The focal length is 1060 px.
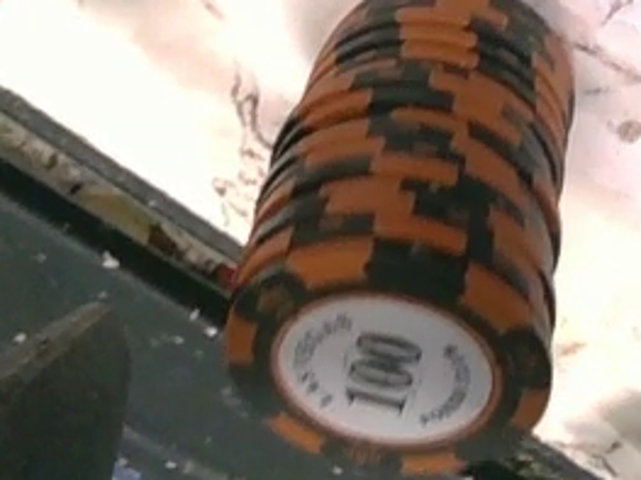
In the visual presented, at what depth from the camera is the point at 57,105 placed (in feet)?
0.627

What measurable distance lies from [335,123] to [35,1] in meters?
0.067

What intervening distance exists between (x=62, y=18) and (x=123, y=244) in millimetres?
55

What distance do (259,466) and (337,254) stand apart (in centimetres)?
14.6

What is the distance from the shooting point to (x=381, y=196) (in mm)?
124

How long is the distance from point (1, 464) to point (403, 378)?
0.150ft

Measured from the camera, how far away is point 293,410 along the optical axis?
13.6 cm

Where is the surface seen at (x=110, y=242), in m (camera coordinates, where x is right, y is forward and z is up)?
(-0.041, 0.218, 0.000)

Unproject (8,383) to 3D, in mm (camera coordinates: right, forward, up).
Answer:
(-33, 118, -15)

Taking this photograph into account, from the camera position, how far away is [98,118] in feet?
0.627

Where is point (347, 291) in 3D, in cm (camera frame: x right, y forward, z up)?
(0.3, 12.0, -0.6)

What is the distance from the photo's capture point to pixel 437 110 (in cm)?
13.3

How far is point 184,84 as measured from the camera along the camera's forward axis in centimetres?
18.2

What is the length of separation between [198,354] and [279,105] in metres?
0.072

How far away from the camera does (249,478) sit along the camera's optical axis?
0.261 meters

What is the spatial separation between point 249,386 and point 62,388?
2.3cm

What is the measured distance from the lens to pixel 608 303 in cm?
19.6

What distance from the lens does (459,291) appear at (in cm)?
11.9
